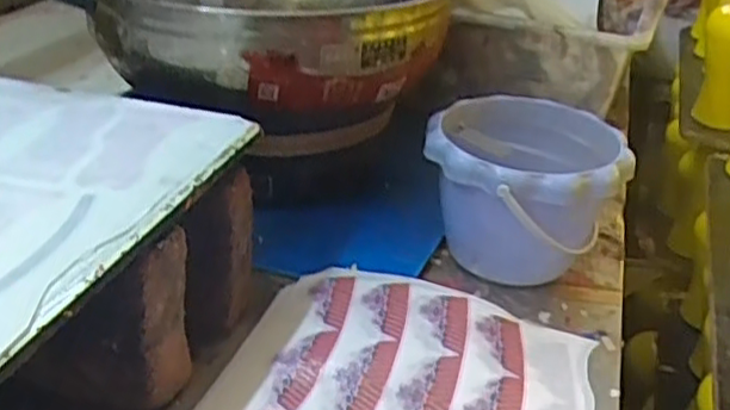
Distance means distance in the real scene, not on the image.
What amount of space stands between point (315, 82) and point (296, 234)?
0.154 meters

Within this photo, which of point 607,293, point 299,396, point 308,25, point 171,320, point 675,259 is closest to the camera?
point 171,320

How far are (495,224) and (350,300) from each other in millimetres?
128

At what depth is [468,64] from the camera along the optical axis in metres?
0.925

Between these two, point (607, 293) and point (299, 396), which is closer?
point (299, 396)

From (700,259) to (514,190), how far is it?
0.672 m

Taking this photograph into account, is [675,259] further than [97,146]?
Yes

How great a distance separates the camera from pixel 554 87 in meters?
0.929

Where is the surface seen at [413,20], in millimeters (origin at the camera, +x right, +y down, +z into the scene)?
(40, -151, 636)

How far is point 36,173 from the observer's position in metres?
0.467

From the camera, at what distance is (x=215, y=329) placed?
532 mm

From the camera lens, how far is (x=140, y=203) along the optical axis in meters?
0.438

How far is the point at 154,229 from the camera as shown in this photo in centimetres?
43.1

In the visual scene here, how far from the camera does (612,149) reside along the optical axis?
26.46 inches

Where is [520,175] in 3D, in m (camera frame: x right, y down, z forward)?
(0.112, -0.021, 0.558)

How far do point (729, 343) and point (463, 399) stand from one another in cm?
34.2

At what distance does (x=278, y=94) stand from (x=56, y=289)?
261 millimetres

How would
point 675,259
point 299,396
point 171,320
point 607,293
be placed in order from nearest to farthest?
1. point 171,320
2. point 299,396
3. point 607,293
4. point 675,259

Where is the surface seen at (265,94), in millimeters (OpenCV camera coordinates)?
(-76, -84, 589)

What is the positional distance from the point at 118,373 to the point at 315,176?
0.283 metres

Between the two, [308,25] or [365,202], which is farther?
[365,202]

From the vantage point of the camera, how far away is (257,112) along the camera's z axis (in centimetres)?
60.5

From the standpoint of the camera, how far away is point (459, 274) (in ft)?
2.153
